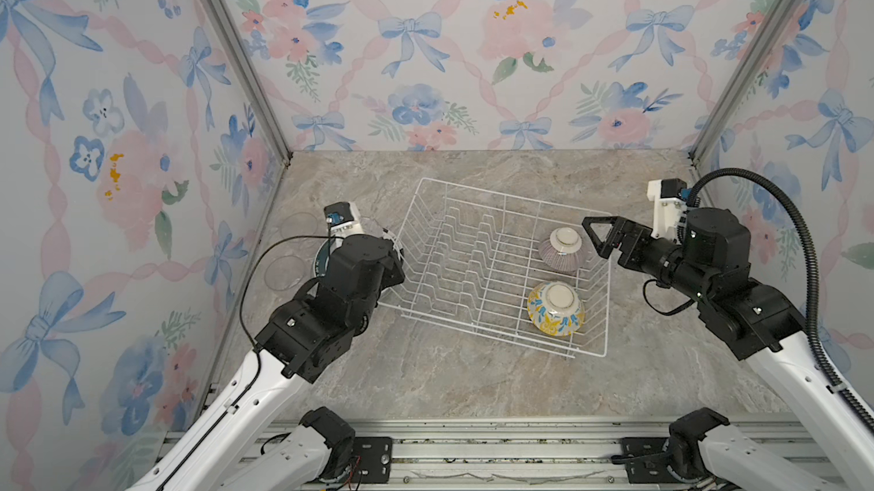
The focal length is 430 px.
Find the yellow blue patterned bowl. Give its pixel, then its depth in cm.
(556, 308), 85.5 cm
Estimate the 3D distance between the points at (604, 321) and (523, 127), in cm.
58.8
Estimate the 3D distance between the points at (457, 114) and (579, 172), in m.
0.37
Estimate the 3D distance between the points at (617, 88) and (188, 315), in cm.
108.4
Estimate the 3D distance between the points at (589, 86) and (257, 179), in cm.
89.5
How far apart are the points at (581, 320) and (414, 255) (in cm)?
38.3
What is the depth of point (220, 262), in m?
0.95
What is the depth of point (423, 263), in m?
0.98
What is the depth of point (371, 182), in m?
1.18
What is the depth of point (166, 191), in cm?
77.0
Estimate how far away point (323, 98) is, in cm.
112.0
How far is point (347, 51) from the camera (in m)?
1.02
